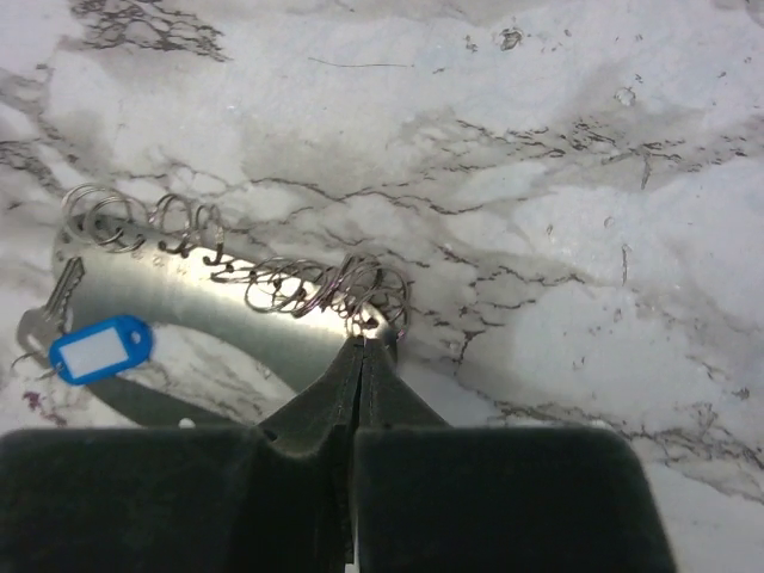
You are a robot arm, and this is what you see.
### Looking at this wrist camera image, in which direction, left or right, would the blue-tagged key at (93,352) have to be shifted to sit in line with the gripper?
Right

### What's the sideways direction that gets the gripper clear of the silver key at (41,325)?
Right

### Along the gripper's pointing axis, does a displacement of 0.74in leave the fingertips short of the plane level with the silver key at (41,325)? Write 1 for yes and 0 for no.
1

